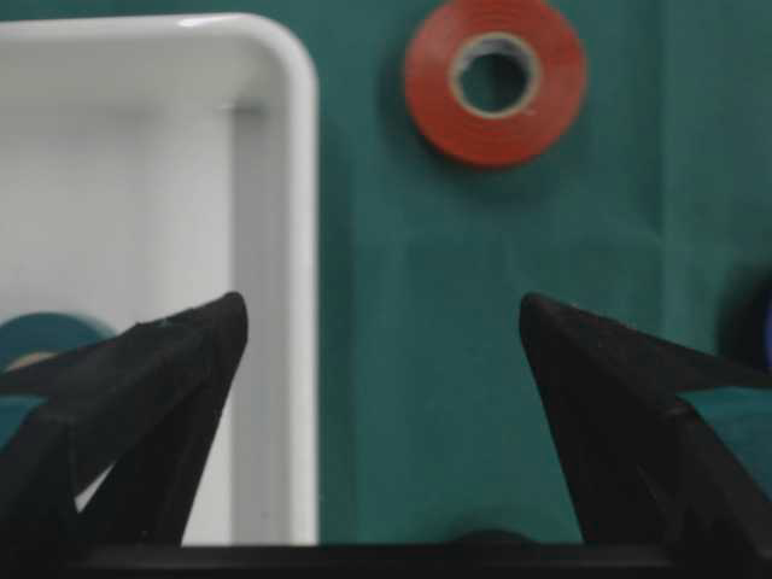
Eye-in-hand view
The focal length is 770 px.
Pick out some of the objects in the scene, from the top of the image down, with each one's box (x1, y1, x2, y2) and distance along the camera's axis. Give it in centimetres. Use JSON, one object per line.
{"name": "red tape roll", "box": [405, 0, 587, 168], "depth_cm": 32.2}
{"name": "white plastic tray", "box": [0, 14, 317, 544], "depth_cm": 34.4}
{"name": "blue round object", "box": [0, 312, 115, 372], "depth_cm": 31.9}

